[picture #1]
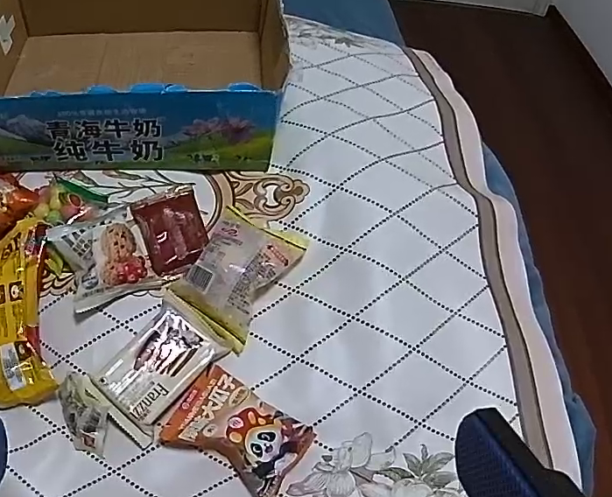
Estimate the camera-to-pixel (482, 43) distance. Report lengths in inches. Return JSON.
{"answer_in": 79.0}
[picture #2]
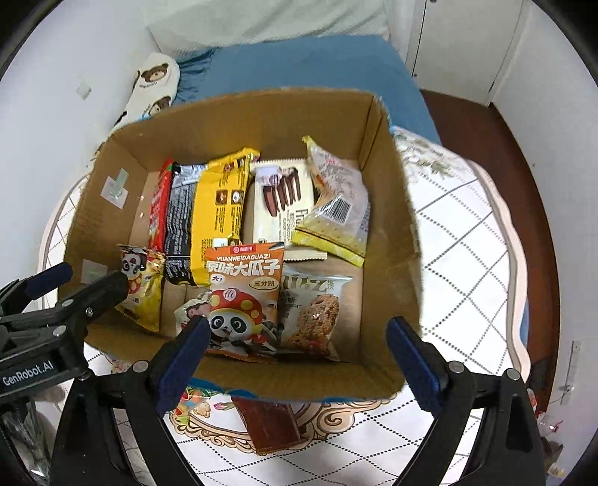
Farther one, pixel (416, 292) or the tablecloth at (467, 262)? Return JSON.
{"answer": "tablecloth at (467, 262)"}
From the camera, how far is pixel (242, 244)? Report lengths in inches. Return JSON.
{"answer_in": 9.0}
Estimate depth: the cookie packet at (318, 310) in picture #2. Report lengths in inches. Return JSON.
{"answer_in": 7.6}
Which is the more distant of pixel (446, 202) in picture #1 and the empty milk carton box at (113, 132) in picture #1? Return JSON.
{"answer": "pixel (446, 202) in picture #1"}
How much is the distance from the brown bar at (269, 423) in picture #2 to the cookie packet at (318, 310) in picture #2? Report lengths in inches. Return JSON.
{"answer_in": 5.6}
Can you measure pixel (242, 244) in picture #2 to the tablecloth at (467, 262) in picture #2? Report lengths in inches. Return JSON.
{"answer_in": 9.9}
